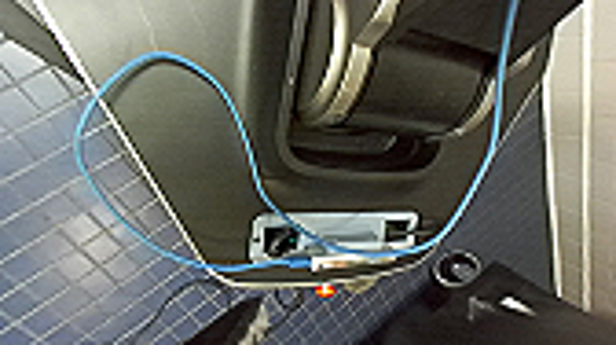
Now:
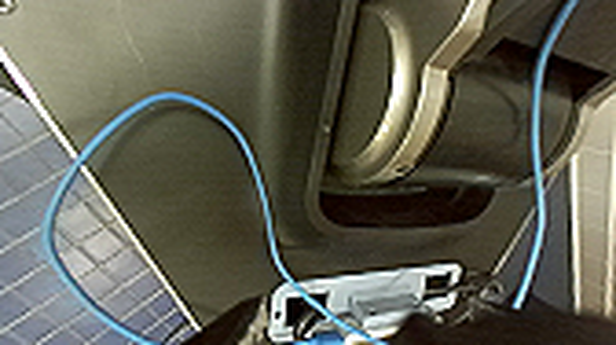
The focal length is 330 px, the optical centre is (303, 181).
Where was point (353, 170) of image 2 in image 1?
[308, 114]
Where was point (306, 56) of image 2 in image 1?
[275, 25]
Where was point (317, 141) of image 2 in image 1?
[284, 90]
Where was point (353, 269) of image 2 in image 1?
[321, 208]
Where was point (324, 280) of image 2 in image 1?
[295, 214]
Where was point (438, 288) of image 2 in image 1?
[397, 230]
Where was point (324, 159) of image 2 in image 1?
[291, 106]
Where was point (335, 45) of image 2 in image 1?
[296, 15]
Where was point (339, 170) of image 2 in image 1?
[301, 115]
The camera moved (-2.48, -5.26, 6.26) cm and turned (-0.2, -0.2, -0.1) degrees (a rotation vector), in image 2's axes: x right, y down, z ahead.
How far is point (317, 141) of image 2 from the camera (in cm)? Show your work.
In image 1: (284, 90)
Lens distortion: small
Without the rotation = (284, 90) rotated by (0.2, 0.2, 0.1) degrees = (285, 89)
Parallax in y = 89 - 141 = -52 px
Pixels from centre = 89 - 181 = -92 px
Depth = (focal length · move down - pixels from centre · move ahead) / parallax = (330 · (-5.26) - (-92) · 6.26) / (-52) = (-1735.8 - (-575.92)) / (-52) = -1159.88 / (-52) = 22.3 cm
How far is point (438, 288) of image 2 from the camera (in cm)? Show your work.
In image 1: (397, 230)
Lens distortion: small
Without the rotation = (397, 230) rotated by (0.2, 0.2, 0.1) degrees = (398, 229)
Parallax in y = 229 - 288 = -59 px
Pixels from centre = 229 - 181 = 48 px
Depth = (focal length · move down - pixels from centre · move ahead) / parallax = (330 · (-5.26) - 48 · 6.26) / (-59) = (-1735.8 - 300.48) / (-59) = -2036.28 / (-59) = 34.5 cm
